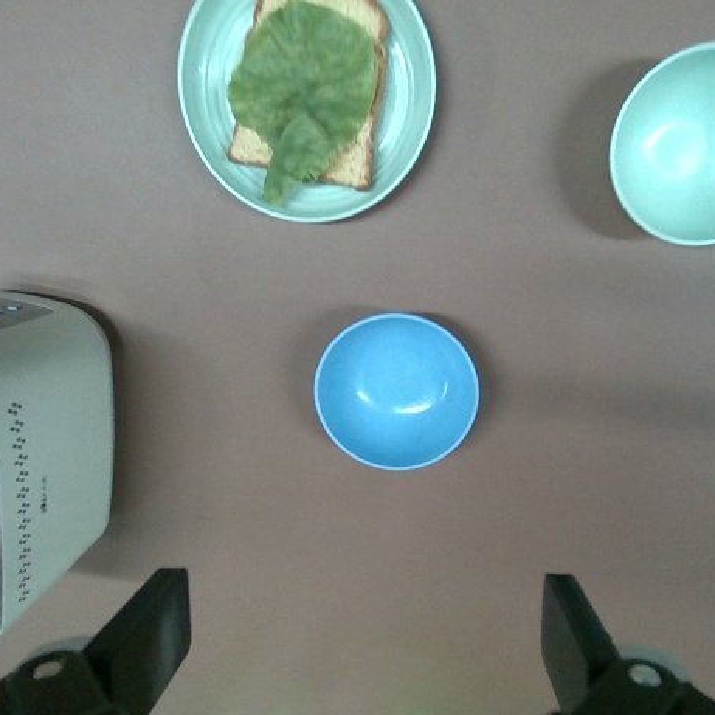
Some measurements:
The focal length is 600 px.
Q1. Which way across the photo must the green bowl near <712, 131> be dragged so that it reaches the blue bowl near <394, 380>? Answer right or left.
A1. Left.

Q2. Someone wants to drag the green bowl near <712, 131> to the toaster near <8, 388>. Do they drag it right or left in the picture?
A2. Left.

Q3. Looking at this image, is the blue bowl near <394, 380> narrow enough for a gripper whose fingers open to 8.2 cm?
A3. No.

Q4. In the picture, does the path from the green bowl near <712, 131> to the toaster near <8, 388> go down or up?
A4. Down.

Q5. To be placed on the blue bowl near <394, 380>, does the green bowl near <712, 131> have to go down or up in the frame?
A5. Down.

